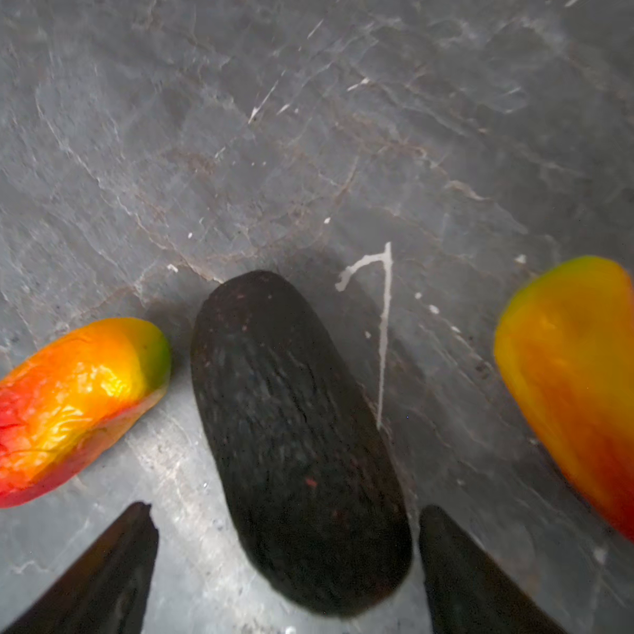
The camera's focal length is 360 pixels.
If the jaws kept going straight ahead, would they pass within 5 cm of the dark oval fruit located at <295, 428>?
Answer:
Yes.
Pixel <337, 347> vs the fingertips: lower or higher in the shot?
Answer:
Higher.
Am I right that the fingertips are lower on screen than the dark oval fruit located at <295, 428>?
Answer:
Yes.
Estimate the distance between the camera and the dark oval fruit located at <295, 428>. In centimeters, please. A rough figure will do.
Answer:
8 cm.
